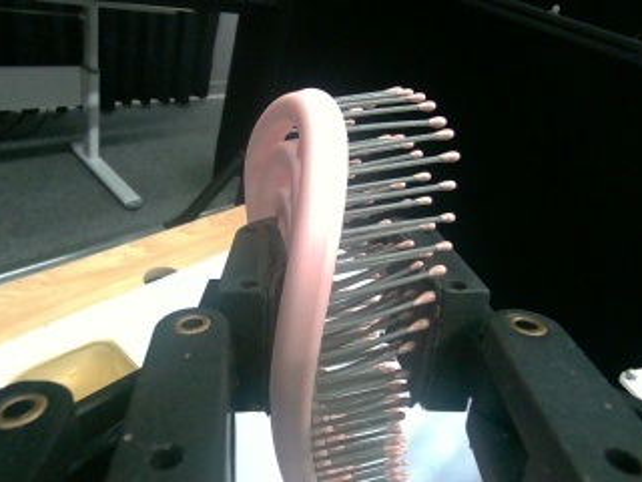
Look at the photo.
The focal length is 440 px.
More than 3 cm between the camera and the surface at (x=622, y=460)? (Y/N)
Y
Distance between the surface at (x=492, y=452) and the surface at (x=392, y=302) please
Answer in cm.
3.0 cm
How far does the camera sit from the surface at (x=476, y=258)? Answer in cm.
122.3 cm
I'd like the distance from the camera to the surface at (x=492, y=452). Answer in cm.
7.3 cm
I'd like the distance from the camera to the surface at (x=560, y=69). Answer in cm.
100.4 cm
Measured from the camera, is the surface at (x=392, y=302) farther than the surface at (x=221, y=225)? (Y/N)
N
How far does the camera sit from the surface at (x=41, y=436)? Answer in cm.
5.0 cm
